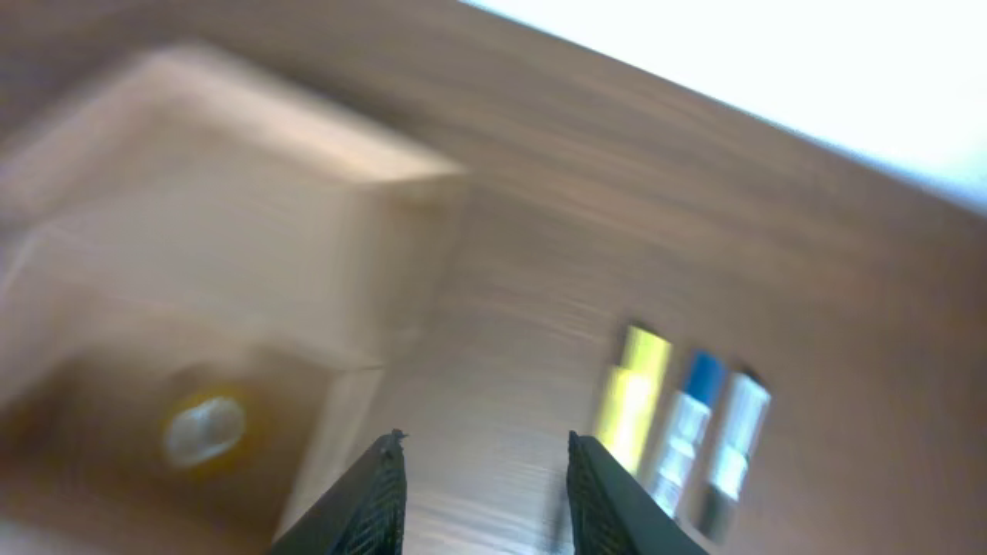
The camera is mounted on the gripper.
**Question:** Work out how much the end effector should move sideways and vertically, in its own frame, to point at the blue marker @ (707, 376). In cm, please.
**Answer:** right by 18.2 cm, down by 18.1 cm

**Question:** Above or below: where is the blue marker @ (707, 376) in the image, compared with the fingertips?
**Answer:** above

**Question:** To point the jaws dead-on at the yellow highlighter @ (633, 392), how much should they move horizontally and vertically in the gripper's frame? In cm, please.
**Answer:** right by 11.2 cm, down by 17.6 cm

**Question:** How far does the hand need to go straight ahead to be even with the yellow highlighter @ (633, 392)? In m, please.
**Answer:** 0.249 m

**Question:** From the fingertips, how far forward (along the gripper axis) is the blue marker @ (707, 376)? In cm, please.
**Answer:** 27.8 cm

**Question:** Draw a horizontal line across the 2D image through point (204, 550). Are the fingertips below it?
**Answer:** no

